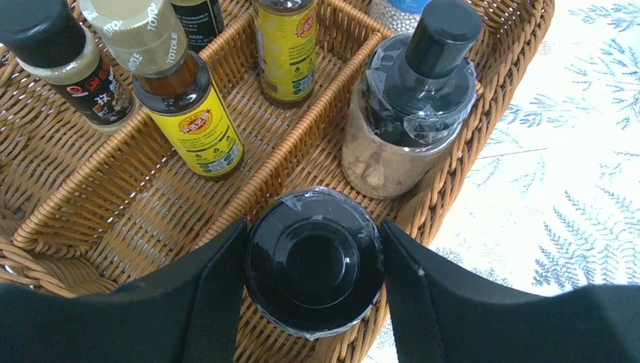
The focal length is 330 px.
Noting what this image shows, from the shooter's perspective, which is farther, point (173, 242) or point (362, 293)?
point (173, 242)

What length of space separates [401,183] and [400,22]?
0.145 metres

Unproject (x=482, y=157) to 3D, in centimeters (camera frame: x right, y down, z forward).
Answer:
(14.0, -2.4, 28.1)

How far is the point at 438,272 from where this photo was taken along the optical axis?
83 mm

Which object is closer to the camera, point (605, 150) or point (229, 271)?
point (229, 271)

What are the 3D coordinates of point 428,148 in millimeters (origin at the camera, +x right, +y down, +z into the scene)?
(57, -20, 174)

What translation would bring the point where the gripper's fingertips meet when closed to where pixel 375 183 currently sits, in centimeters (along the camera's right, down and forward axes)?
(3.9, -2.0, 7.6)

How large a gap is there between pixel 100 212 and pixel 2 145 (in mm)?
92

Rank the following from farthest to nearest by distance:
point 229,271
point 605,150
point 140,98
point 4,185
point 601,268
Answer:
point 605,150 → point 601,268 → point 4,185 → point 140,98 → point 229,271

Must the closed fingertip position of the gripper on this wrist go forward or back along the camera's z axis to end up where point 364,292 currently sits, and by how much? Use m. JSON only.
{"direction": "back", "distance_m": 0.041}

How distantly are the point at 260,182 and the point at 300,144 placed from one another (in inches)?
1.69

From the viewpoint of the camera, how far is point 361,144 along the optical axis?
193 mm

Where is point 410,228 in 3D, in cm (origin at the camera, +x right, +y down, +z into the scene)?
(5.4, 2.6, 19.6)

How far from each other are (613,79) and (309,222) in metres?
0.377

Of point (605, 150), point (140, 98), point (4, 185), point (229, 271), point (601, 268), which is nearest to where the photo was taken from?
point (229, 271)

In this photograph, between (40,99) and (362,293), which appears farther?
(40,99)

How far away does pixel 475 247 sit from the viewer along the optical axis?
25.7cm

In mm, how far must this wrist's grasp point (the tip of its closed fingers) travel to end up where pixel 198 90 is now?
85

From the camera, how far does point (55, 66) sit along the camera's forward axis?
0.180 m

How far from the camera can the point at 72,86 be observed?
0.643 feet

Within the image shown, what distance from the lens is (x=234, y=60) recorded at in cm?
25.2

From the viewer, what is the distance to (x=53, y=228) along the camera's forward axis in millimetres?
193

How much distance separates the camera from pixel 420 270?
0.088 m

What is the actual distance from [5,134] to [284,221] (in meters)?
0.249

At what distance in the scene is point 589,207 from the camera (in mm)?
274

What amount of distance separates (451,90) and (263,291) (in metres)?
0.124

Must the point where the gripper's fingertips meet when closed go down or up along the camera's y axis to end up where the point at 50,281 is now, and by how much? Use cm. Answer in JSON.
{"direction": "down", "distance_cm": 3.3}
